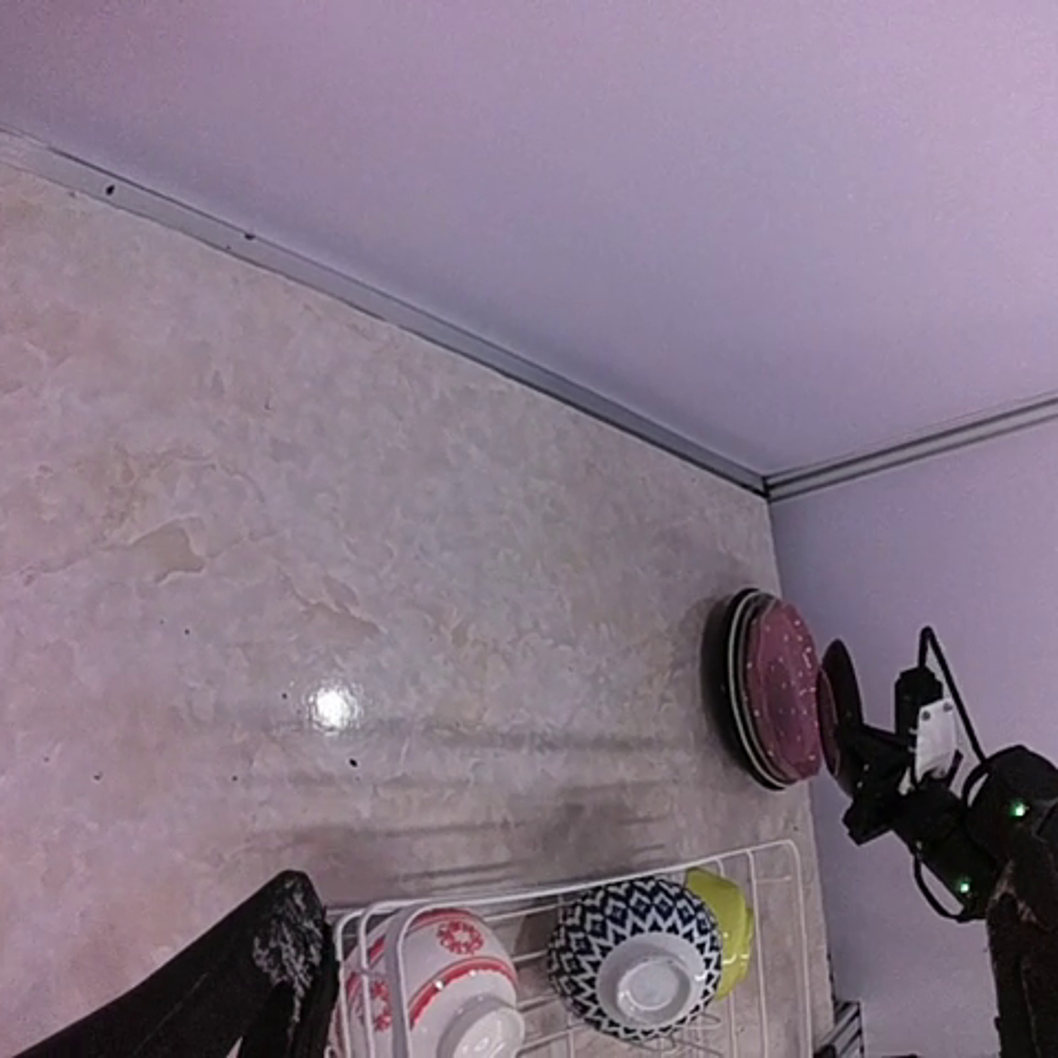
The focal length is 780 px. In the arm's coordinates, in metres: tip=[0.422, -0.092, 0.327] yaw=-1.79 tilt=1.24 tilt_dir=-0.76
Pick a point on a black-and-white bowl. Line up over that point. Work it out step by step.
Black-and-white bowl: at (635, 946)
Spot straight below the gripper: (54, 850)
Error right in the picture: about 0.307 m
Error up in the picture: about -0.022 m
Picture right, in the arm's axes = (cos(yaw), sin(yaw)) = (cos(-1.79), sin(-1.79)) = (-0.217, -0.976)
Picture up, in the arm's axes = (-sin(yaw), cos(yaw)) = (0.976, -0.217)
Move = error right * picture right + error up * picture up = 0.307 * (-0.217, -0.976) + (-0.022) * (0.976, -0.217) = (-0.088, -0.295) m
New position = tip + move = (0.422, -0.092) + (-0.088, -0.295) = (0.334, -0.387) m
Distance to move = sqrt((-0.088)^2 + (-0.295)^2) = 0.308 m
Already lined up (within 0.02 m)? 0.308 >= 0.02, so no
